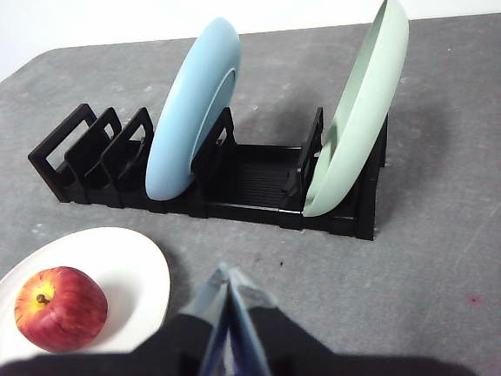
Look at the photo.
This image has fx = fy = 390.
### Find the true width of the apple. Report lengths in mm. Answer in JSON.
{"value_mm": 76}

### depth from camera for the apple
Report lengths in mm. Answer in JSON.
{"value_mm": 317}

